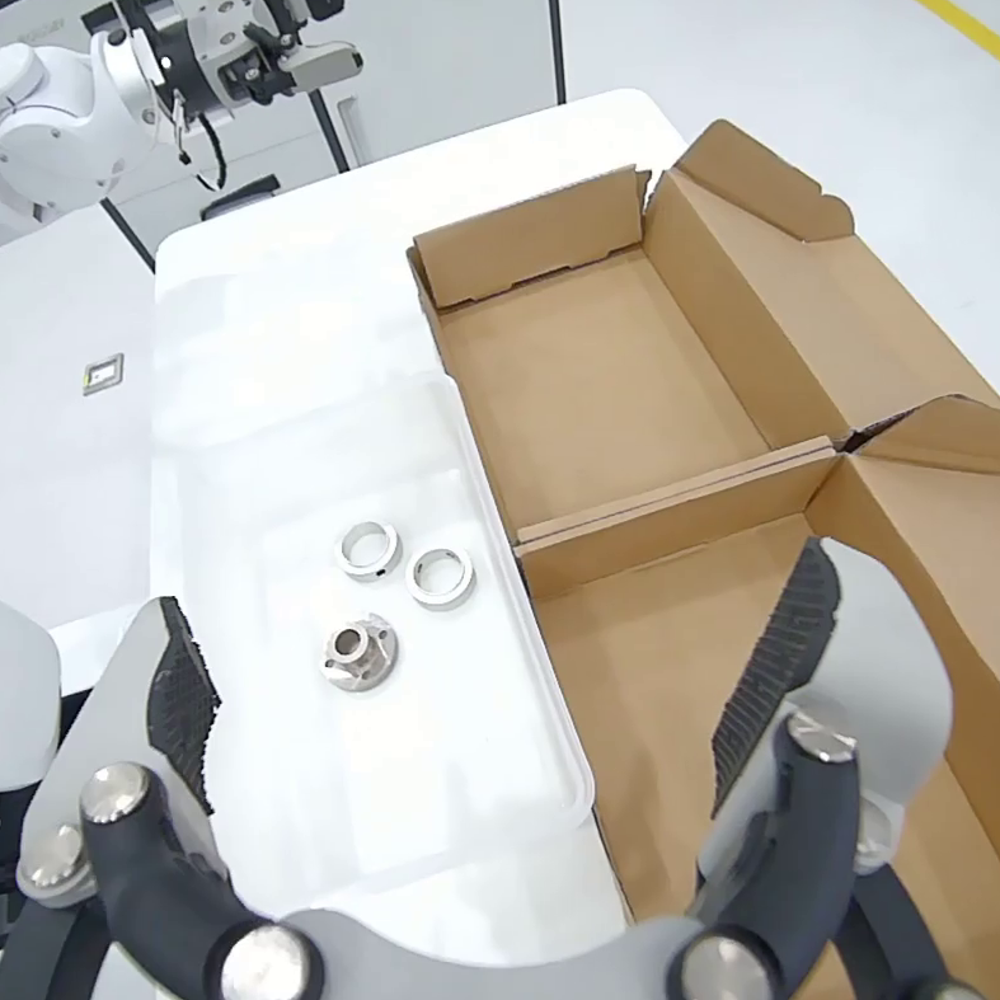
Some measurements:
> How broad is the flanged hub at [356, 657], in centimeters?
About 5.4 centimeters, judging by the image.
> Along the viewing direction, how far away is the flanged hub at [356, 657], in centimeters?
Approximately 40.8 centimeters.
